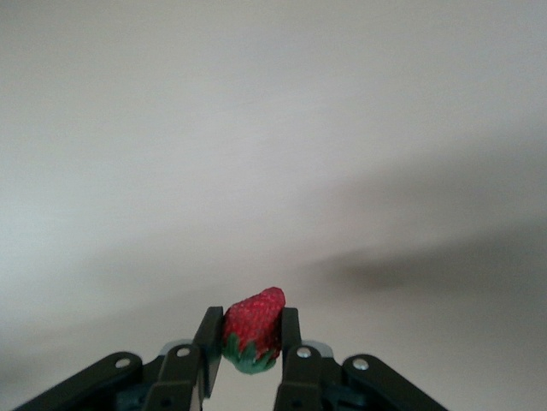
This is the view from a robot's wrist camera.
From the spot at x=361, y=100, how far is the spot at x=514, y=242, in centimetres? Roughly 14.1 centimetres
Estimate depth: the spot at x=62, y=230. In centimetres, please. Roughly 31.3 centimetres
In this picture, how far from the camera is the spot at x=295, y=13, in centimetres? Roughly 23.0 centimetres
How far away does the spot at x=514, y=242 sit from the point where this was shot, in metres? Roughly 0.220 metres
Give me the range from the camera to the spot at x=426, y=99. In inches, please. Roughly 8.6 inches
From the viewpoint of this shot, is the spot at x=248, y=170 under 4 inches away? No
